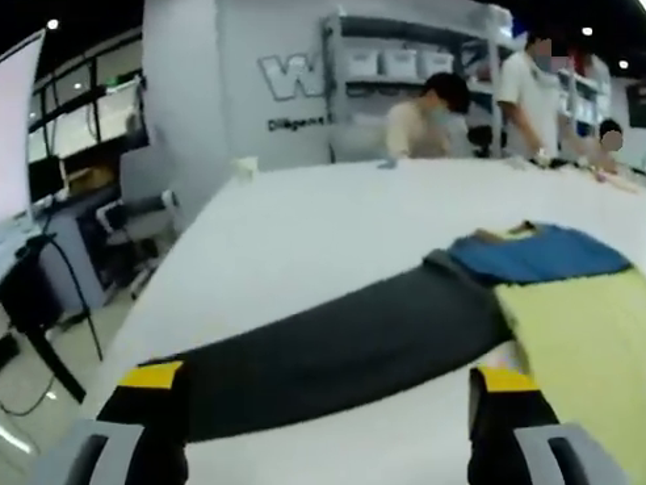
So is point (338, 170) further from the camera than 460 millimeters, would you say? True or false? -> True.
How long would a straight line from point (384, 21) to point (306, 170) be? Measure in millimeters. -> 1866 millimeters.
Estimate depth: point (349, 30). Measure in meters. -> 1.96 meters.
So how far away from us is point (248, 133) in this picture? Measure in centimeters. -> 243 centimeters.
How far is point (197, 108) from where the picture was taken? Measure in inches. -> 80 inches.
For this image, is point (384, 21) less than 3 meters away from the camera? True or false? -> True.
